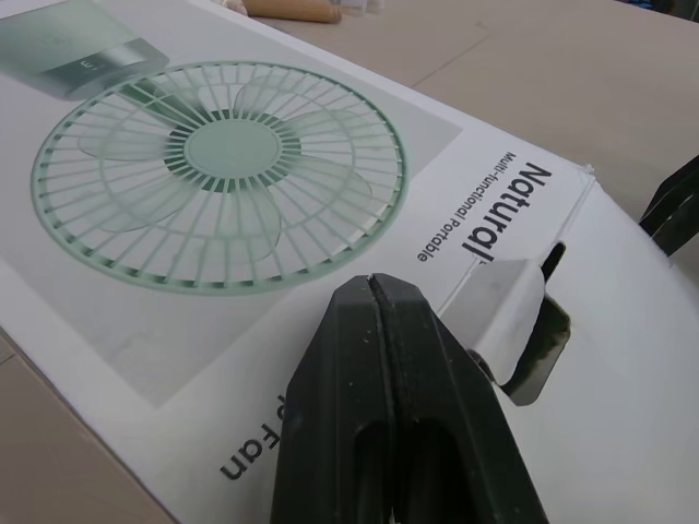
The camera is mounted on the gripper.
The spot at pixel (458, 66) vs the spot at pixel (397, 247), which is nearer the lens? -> The spot at pixel (397, 247).
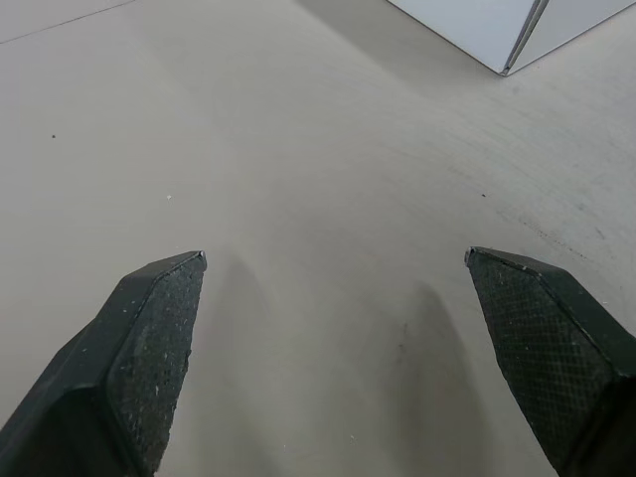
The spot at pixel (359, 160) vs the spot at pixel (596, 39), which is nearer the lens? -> The spot at pixel (359, 160).
